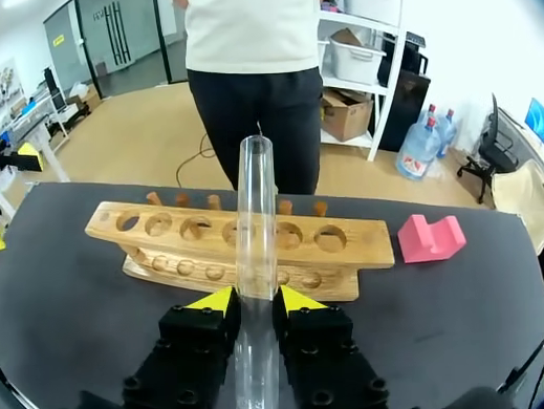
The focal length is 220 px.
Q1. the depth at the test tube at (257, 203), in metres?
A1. approximately 0.113 metres

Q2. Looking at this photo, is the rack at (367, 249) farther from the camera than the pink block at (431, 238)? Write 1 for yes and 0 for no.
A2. 0

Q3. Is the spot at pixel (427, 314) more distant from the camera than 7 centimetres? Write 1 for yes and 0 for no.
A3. 1

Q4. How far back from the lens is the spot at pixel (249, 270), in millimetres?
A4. approximately 104 millimetres

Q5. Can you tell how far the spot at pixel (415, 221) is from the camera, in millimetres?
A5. approximately 204 millimetres

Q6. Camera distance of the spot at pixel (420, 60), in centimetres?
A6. approximately 108.2 centimetres

